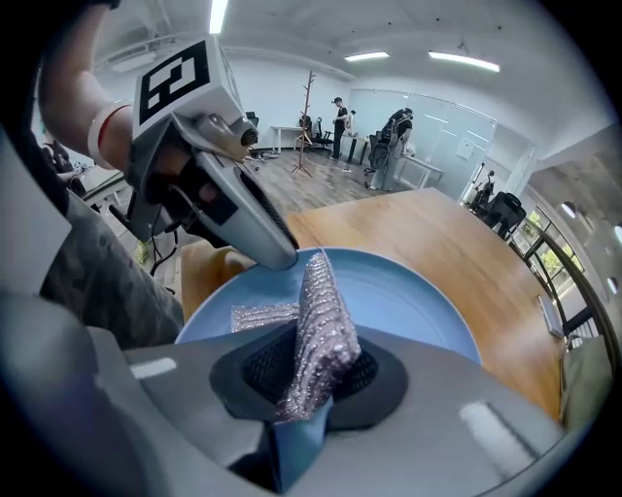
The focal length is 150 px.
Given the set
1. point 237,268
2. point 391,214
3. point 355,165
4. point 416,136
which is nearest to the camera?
point 237,268

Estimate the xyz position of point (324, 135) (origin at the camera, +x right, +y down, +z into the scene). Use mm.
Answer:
(436, -3796, 4173)

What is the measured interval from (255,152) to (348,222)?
4.285 meters

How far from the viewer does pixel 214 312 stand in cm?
10.5

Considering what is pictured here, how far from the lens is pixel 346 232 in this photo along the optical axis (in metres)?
0.228

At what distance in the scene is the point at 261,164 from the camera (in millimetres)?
2945

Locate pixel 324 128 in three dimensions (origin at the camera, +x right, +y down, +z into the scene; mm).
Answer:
(433, -3994, 4053)

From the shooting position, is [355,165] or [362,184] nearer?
[362,184]

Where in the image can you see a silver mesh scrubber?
[320,312]

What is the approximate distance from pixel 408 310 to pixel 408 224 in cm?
20.5

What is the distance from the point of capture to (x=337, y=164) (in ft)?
11.436

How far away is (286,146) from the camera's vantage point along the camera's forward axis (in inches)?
159.94

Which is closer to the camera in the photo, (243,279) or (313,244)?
(243,279)

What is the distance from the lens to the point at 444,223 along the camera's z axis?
0.318 meters

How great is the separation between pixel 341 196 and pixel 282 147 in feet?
10.920

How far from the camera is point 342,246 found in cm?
20.4

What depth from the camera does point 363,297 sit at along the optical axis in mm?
147

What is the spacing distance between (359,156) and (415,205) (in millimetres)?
4639
